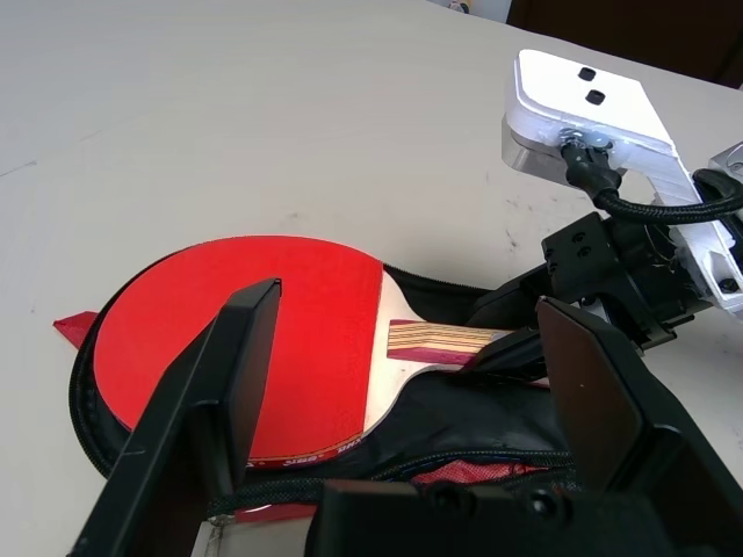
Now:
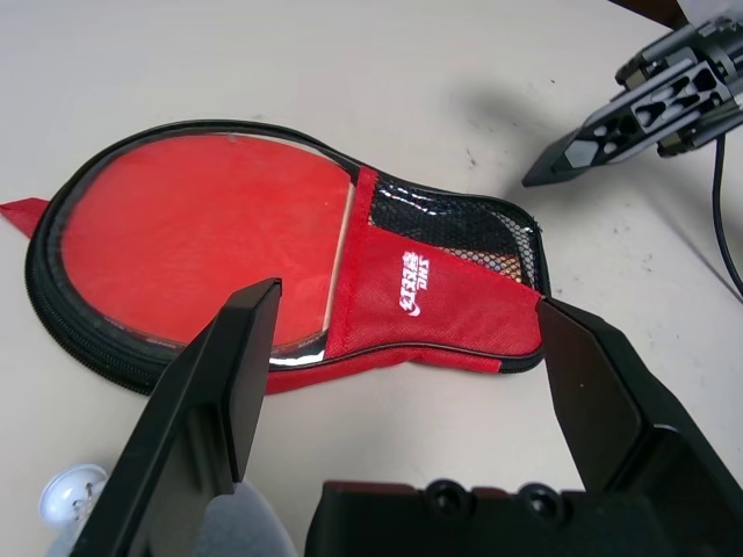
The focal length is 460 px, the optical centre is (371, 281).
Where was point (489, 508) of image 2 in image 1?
on the gripper
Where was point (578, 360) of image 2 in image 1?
on the gripper
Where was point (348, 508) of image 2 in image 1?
on the gripper
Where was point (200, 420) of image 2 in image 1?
on the gripper
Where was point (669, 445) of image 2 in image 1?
on the gripper
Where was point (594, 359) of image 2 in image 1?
on the gripper
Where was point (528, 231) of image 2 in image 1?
hidden
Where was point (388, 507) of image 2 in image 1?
on the gripper
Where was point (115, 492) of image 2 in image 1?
on the gripper
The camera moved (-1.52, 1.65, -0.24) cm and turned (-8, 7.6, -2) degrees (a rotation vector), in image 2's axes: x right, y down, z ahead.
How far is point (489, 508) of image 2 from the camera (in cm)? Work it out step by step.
Match in image 1: it moves with the camera, so can't triangulate
Depth ≈ 5.9 cm
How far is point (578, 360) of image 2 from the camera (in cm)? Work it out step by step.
Match in image 1: it moves with the camera, so can't triangulate
Depth ≈ 10.2 cm
